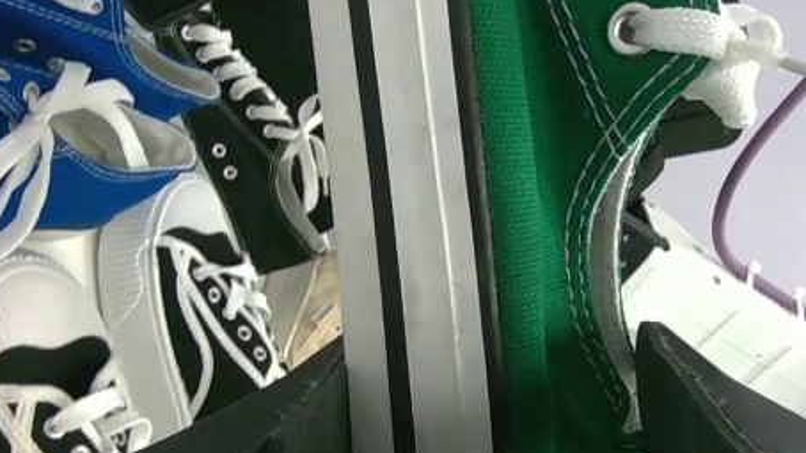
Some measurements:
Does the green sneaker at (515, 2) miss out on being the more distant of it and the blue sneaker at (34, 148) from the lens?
yes
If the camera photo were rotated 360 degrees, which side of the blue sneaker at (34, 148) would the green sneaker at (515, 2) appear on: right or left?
right
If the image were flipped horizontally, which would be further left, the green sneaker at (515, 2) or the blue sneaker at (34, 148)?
the green sneaker
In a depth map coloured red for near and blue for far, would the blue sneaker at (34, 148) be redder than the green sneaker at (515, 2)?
no
